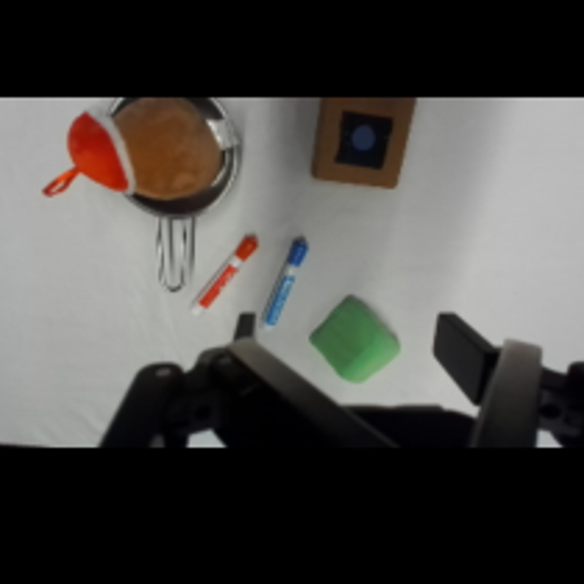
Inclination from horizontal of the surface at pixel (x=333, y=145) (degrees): 2
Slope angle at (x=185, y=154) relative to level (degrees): 35
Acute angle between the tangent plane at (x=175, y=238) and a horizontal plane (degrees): 1
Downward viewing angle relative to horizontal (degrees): 69
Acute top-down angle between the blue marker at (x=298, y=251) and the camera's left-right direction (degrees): 68
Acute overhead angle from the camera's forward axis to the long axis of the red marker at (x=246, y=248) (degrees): 42
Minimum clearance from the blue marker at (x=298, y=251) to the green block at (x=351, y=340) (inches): 1.8
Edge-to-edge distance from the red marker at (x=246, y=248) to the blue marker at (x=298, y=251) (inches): 1.4
